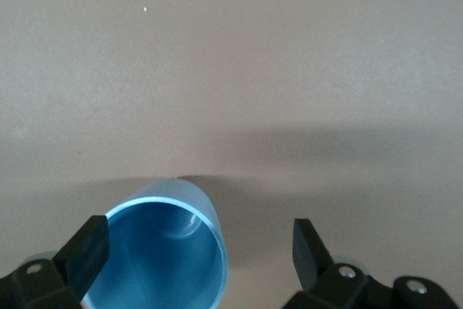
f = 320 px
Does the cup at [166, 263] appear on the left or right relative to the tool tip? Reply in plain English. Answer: Aligning the TCP with the cup at [166, 263] requires a shift to the left.
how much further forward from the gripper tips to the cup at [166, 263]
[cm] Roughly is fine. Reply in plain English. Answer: The gripper's remaining advance to be level with the cup at [166, 263] is 6 centimetres.
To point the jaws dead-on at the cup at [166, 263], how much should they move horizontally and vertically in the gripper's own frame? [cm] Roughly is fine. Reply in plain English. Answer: The in-plane displacement from the gripper axis to the cup at [166, 263] amounts to 3 centimetres to the left and 5 centimetres down.
